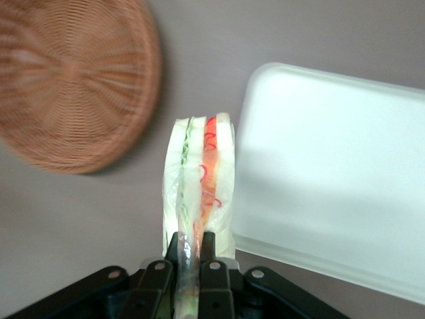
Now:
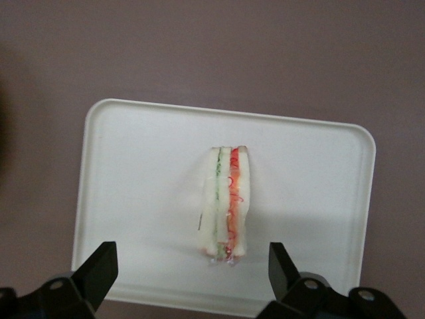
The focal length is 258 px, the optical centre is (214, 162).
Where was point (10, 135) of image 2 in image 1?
[171, 91]
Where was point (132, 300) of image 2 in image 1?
[268, 255]
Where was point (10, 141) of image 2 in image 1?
[169, 96]
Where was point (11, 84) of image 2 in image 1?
[175, 40]
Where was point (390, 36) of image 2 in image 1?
out of view
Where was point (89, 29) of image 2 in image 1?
out of view
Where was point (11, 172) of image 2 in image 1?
[168, 126]
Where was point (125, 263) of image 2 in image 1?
[266, 223]
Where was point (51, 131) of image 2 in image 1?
[209, 91]
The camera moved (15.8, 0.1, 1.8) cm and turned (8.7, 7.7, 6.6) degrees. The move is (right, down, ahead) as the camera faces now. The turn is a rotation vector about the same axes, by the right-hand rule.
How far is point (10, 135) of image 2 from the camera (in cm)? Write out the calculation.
Same point in image 1: (171, 91)
Lens distortion: small
Without the rotation = (171, 91) rotated by (-8.7, -7.7, -6.6) degrees = (130, 137)
Disparity in x = 130 - 10 = 120 px
Pixels from centre = 130 - 214 = -84 px
Depth = (focal length * move right - pixels from centre * move ahead) / disparity = (258 * 15.8 - (-84) * 1.8) / 120 = (4076.4 - (-151.2)) / 120 = 4227.6 / 120 = 35.2 cm
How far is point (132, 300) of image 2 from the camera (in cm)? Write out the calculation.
Same point in image 1: (268, 255)
Lens distortion: small
Without the rotation = (268, 255) rotated by (-8.7, -7.7, -6.6) degrees = (248, 294)
Disparity in x = 248 - 132 = 116 px
Pixels from centre = 248 - 214 = 34 px
Depth = (focal length * move right - pixels from centre * move ahead) / disparity = (258 * 15.8 - 34 * 1.8) / 116 = (4076.4 - 61.2) / 116 = 4015.2 / 116 = 34.6 cm
